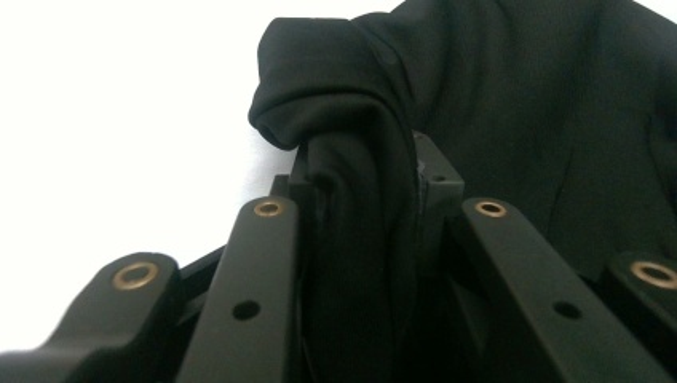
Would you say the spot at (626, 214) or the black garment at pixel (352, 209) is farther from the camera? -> spot at (626, 214)
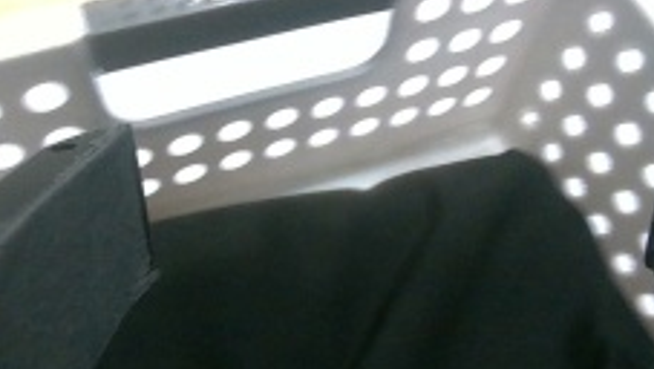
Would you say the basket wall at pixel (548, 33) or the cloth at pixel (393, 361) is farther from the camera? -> basket wall
